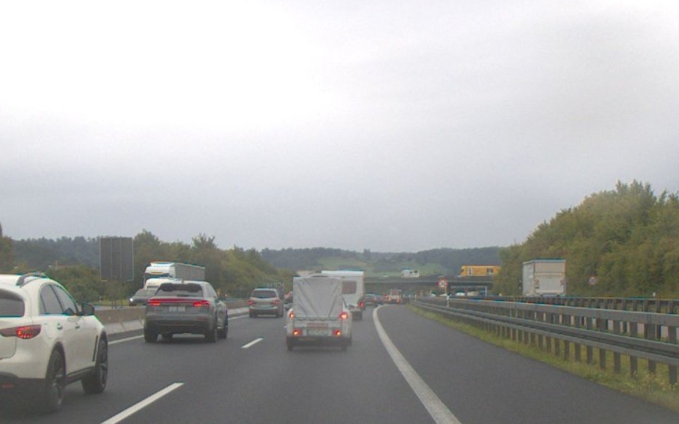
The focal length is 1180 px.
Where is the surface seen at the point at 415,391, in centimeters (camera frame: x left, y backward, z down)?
(-117, -1797, 261)

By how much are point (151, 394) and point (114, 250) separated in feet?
99.1

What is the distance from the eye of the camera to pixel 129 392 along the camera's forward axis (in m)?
17.0

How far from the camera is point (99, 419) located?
13582 mm

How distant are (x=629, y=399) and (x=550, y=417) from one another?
304 centimetres

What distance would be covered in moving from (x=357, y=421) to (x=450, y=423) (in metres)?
1.13

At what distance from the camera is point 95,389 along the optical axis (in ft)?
54.6

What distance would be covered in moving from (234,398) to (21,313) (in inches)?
157

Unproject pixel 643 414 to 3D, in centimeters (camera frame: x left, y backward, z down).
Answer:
(-374, -1437, 238)

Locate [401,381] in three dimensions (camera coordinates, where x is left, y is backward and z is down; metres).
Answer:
(-1.05, -19.81, 2.71)

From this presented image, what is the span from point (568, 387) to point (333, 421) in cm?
645

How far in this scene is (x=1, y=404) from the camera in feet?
43.0

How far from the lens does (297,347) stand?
29578 millimetres

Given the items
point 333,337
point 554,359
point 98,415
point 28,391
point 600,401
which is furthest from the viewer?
point 333,337

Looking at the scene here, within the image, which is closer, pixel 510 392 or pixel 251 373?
pixel 510 392

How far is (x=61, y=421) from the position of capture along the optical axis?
13.4 m

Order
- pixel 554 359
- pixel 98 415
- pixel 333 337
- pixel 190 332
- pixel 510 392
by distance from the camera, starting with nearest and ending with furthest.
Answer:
pixel 98 415 < pixel 510 392 < pixel 554 359 < pixel 333 337 < pixel 190 332

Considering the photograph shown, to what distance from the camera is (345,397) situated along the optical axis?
16897 mm

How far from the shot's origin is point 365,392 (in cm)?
1787

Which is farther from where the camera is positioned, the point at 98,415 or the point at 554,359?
the point at 554,359

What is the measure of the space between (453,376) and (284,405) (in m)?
5.73

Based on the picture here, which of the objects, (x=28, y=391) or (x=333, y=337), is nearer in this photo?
(x=28, y=391)

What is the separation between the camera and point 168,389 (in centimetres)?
1780
